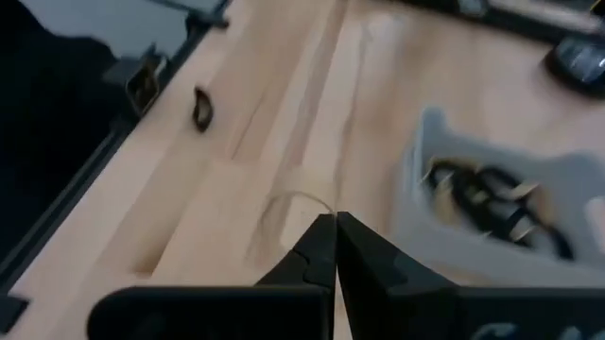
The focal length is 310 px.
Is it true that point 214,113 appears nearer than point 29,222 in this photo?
No

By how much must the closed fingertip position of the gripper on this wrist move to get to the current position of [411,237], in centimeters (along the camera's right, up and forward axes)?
(8.2, -3.9, 15.4)

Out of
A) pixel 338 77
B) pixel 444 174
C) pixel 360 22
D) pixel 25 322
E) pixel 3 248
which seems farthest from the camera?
pixel 360 22

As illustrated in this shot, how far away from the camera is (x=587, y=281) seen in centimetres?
23.6

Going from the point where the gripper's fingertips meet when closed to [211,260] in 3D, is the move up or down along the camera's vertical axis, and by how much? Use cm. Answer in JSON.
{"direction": "down", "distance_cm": 5.8}

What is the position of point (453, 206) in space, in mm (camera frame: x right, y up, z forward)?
(145, -34, 295)

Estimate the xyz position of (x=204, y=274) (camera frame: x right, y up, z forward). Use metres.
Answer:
(-0.083, -0.086, 0.255)

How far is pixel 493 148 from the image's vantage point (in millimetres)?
321

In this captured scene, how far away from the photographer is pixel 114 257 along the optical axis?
0.823ft

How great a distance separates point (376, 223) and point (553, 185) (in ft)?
0.643

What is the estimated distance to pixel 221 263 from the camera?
262 mm

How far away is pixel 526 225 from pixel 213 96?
36.3 cm

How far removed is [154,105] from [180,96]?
1.17 inches

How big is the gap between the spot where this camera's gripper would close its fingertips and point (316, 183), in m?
0.212

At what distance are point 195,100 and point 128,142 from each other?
8.7 cm

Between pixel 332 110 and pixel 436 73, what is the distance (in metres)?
0.200

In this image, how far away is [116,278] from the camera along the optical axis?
0.795ft

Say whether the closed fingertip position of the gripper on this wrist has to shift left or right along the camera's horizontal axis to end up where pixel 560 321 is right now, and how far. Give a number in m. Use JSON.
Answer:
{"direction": "right", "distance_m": 0.018}

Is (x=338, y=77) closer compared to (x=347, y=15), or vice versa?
(x=338, y=77)

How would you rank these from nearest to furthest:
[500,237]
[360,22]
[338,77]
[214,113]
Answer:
[500,237], [214,113], [338,77], [360,22]

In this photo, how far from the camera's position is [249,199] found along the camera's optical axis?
0.980ft

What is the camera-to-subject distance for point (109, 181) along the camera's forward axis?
0.285 m

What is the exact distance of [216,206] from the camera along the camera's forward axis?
28.9 centimetres

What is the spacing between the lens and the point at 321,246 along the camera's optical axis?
76mm

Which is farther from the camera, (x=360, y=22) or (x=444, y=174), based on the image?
(x=360, y=22)

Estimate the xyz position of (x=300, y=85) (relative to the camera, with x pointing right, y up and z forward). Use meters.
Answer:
(-0.005, 0.113, 0.400)

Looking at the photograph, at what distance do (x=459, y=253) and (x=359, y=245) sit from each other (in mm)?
216
